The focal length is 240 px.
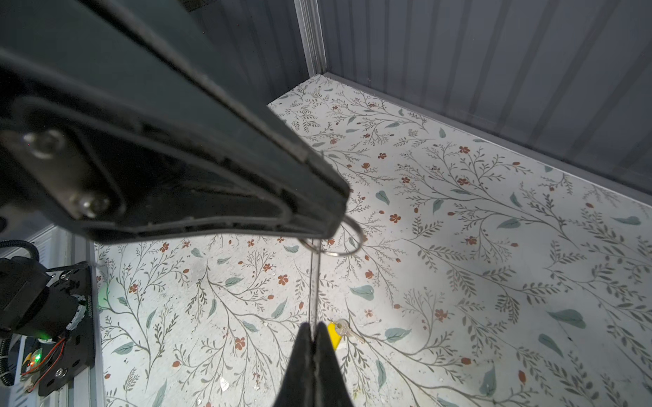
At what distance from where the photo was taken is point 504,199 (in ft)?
1.250

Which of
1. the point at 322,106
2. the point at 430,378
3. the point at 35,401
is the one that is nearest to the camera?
the point at 430,378

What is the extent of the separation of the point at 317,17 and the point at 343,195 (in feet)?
2.605

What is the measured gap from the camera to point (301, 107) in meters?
0.646

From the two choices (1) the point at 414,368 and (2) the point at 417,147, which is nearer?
(1) the point at 414,368

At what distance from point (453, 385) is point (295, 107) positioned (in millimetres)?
622

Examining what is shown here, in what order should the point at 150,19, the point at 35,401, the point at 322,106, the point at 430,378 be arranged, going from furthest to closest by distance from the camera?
the point at 322,106 > the point at 35,401 > the point at 430,378 > the point at 150,19

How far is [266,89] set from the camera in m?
0.722

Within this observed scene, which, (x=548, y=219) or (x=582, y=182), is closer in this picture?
(x=548, y=219)

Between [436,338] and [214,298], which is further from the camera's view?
[214,298]

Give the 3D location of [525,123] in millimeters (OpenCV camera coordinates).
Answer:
(353, -134, 439)

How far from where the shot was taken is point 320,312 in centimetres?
32.7

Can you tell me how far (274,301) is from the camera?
34.6 cm

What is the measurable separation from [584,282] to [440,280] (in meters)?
0.157

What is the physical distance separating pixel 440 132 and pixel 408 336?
0.373 meters

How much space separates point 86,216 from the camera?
0.064m

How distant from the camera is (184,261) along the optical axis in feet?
1.355

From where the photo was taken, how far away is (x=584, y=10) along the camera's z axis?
12.47 inches

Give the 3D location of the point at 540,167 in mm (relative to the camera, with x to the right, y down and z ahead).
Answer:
(348, -55, 404)

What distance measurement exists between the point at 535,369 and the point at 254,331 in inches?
12.77

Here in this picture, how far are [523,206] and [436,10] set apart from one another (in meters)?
0.356

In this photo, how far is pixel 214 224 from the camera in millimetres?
71

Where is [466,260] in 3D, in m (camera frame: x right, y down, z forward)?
(0.192, 0.074, 0.336)
